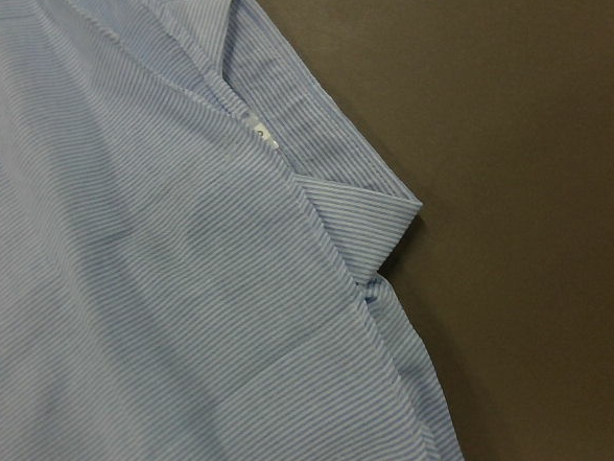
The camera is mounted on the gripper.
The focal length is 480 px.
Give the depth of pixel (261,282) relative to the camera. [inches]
About 9.3 in.
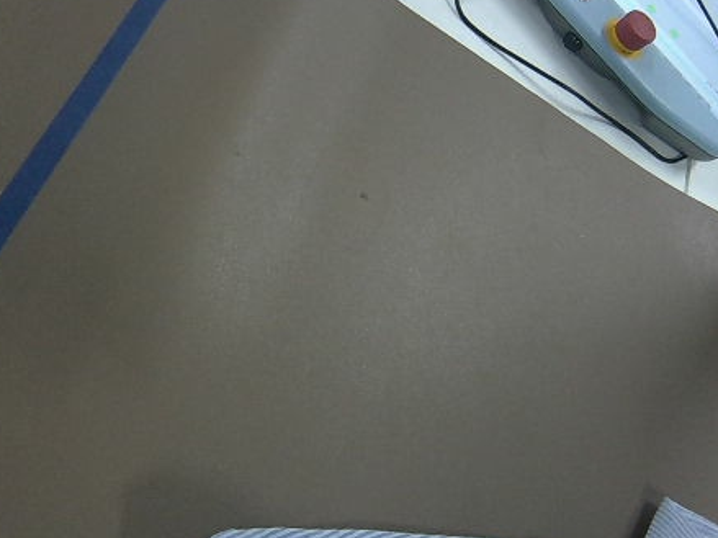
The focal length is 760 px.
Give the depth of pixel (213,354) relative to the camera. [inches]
About 11.0 in.
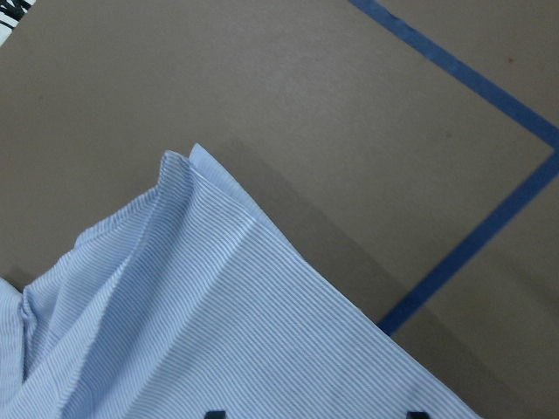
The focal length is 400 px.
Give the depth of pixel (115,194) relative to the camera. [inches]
About 11.8 in.
